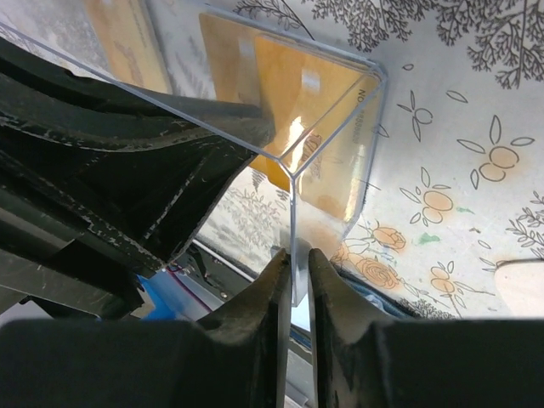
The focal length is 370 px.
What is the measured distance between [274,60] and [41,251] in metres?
0.11

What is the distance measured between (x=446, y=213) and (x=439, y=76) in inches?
2.52

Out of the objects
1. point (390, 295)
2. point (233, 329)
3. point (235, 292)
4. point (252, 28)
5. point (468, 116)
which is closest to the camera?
point (233, 329)

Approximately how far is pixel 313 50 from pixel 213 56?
61mm

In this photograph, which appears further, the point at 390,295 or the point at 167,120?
the point at 390,295

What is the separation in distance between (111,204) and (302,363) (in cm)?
40.5

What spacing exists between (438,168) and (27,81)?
0.14 meters

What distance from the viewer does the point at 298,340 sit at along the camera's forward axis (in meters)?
0.41

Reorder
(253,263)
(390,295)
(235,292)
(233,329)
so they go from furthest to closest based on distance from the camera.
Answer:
(235,292), (253,263), (390,295), (233,329)

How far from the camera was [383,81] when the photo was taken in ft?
0.43

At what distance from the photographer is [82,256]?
132 mm

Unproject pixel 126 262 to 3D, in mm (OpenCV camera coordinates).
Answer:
(-53, 22, 139)

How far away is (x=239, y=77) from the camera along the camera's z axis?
0.584ft

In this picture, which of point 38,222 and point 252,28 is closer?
point 38,222

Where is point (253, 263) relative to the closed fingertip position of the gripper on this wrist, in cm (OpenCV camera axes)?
(-2.8, 3.6, 19.9)

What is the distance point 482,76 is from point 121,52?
0.692ft

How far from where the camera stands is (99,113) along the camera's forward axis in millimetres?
117

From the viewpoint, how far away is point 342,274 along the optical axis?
0.25 meters

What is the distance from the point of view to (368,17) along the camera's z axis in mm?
121

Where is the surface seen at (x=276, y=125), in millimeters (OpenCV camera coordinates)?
(3, -37, 175)

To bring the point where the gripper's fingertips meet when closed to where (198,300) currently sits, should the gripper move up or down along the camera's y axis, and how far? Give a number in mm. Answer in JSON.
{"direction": "down", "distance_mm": 132}

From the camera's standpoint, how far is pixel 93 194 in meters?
0.12

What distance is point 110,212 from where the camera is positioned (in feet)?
0.43

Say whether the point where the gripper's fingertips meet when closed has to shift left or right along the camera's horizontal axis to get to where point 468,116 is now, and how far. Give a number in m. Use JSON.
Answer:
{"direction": "right", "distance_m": 0.056}

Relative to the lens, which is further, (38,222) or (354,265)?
(354,265)

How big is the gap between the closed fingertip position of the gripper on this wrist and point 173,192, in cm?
5.6

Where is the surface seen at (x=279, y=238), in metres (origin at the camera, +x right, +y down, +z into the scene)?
(0.006, 0.026, 0.277)
